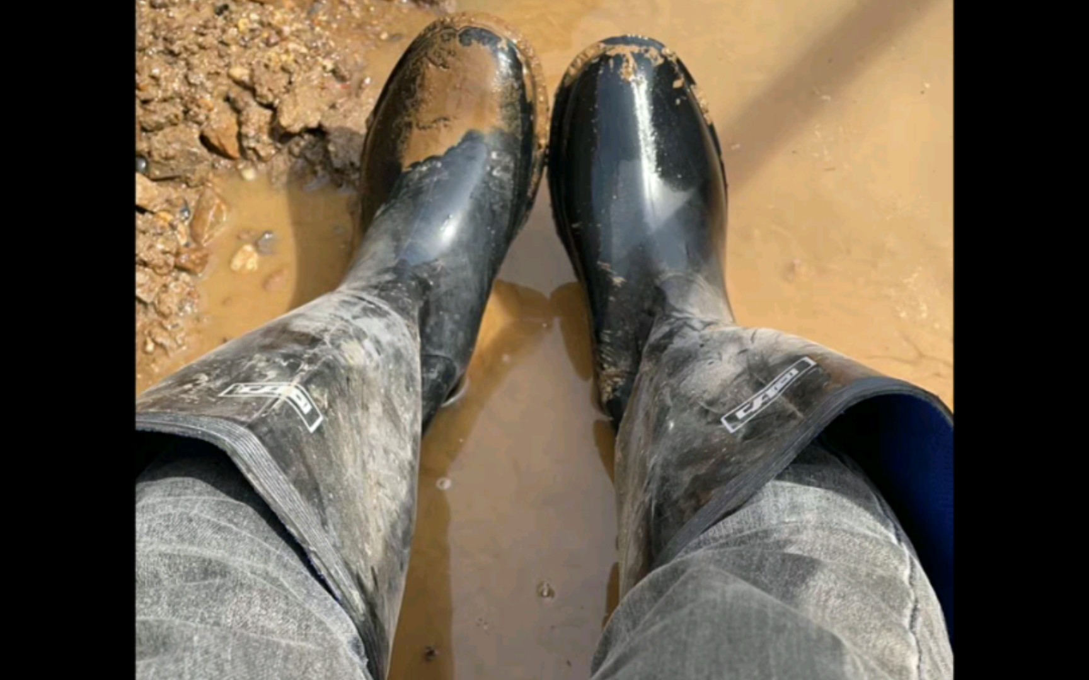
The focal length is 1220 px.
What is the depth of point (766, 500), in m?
0.587
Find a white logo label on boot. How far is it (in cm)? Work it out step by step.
Location: (282, 393)
Edge pixels: (234, 383), (324, 417)
Size in pixels = √((324 − 234)² + (417 − 383)²) = 96 px
Physical size ≈ 4.9 cm
Distance = focal length × physical size ÷ size in pixels = 1220 × 4.9 ÷ 96 = 62.3 cm
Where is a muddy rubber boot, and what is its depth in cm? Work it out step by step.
Location: (381, 320)
Edge pixels: (294, 532), (501, 26)
Size in pixels = √((501 − 294)² + (532 − 26)²) = 547 px
Physical size ≈ 34.0 cm
Distance = focal length × physical size ÷ size in pixels = 1220 × 34.0 ÷ 547 = 75.8 cm
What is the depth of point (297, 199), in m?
0.955
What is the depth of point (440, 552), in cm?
84.0
